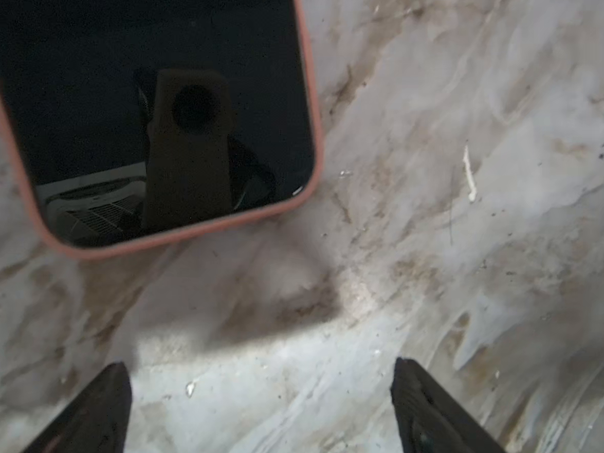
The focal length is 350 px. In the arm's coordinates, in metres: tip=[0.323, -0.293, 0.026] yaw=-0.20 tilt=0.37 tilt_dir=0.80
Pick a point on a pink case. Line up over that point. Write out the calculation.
Pink case: at (125, 49)
Going straight down, the gripper lands at: (249, 349)
Gap right in the picture ≈ -0.031 m
Gap up in the picture ≈ 0.082 m
Picture right, in the arm's axes = (cos(yaw), sin(yaw)) = (cos(-0.20), sin(-0.20)) = (0.980, -0.199)
Picture up, in the arm's axes = (-sin(yaw), cos(yaw)) = (0.199, 0.980)
Move = gap right × picture right + gap up × picture up = -0.031 × (0.980, -0.199) + 0.082 × (0.199, 0.980) = (-0.014, 0.087) m
Goal = tip + move = (0.323, -0.293) + (-0.014, 0.087) = (0.309, -0.206) m
Length of the move = √((-0.014)² + 0.087²) = 0.088 m
Lined up before the move (within 0.02 m)? 0.088 ≥ 0.02, so no
